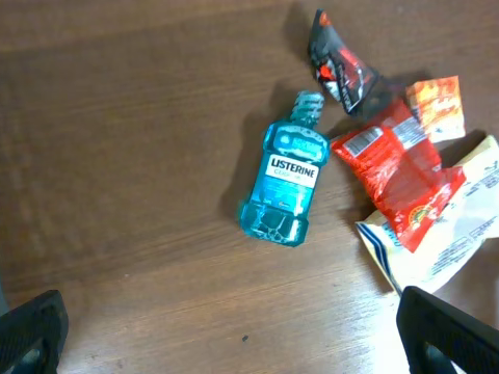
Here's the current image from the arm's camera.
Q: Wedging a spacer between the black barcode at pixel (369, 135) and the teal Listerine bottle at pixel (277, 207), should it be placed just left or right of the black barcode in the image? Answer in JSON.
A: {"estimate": "left"}
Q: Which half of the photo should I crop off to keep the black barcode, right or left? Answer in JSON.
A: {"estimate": "left"}
